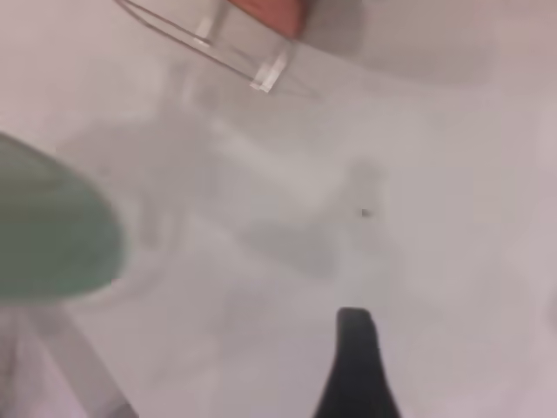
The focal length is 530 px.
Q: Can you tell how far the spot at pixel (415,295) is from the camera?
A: 29.4 cm
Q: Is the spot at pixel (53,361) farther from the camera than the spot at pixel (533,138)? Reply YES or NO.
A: YES
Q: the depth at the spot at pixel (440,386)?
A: 28.0 cm
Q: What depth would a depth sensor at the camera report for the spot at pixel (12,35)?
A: 64.1 cm
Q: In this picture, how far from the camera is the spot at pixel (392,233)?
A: 30.7 cm
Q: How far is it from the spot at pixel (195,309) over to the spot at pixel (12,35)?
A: 45.2 cm
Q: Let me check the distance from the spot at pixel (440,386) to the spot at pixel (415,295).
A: 4.8 cm
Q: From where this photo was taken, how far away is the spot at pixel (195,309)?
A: 40.1 cm
